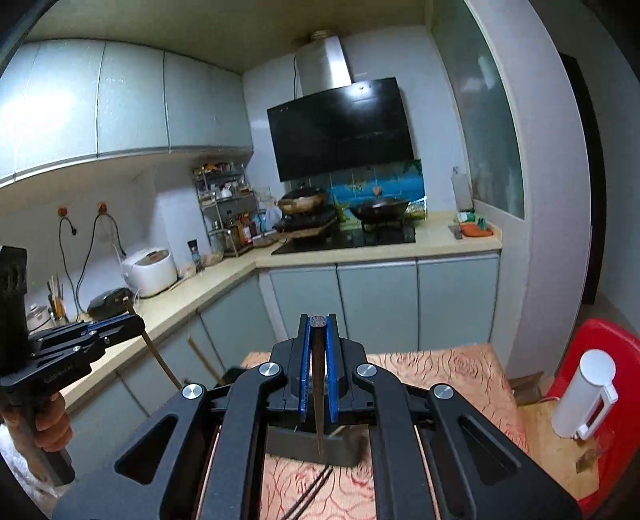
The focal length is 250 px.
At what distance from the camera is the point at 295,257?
1.192 meters

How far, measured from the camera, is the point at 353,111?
1215 millimetres

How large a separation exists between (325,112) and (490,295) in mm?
1314

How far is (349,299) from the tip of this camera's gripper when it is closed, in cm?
104.5

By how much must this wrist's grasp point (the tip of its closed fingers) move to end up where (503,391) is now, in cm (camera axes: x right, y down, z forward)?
(36.6, 21.8, 20.5)

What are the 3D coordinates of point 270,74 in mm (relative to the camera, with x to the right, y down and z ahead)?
(-338, -1342, 1361)

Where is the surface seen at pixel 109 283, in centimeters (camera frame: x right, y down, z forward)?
(-115.7, 11.6, 99.5)

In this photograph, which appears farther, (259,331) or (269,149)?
(269,149)

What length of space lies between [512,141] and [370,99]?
2.888 feet

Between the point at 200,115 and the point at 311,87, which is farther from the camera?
the point at 311,87

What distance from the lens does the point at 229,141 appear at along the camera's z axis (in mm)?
1377

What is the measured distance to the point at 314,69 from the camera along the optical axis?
120.8cm

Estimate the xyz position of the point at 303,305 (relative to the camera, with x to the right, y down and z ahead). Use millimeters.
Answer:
(-73, 223, 1259)

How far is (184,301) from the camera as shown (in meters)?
0.875

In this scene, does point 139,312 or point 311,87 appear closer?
point 139,312

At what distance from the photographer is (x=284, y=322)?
4.429 ft

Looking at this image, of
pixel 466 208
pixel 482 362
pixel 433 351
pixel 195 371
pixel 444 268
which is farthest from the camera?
pixel 466 208

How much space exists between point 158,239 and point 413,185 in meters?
1.529

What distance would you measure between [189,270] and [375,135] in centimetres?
127.1

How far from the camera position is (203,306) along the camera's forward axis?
0.925 m

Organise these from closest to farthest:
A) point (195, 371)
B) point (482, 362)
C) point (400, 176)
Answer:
point (482, 362) → point (195, 371) → point (400, 176)

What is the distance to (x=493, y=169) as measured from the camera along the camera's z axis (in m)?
0.807

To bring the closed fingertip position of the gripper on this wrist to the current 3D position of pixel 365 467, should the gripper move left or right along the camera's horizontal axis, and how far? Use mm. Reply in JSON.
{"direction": "right", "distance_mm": 75}

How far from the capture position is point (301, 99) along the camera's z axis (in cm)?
127.4

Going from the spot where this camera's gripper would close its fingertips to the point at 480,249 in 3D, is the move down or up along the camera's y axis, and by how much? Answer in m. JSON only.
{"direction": "up", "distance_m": 0.089}

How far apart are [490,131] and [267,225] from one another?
145.6 cm

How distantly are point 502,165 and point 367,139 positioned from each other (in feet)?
2.569
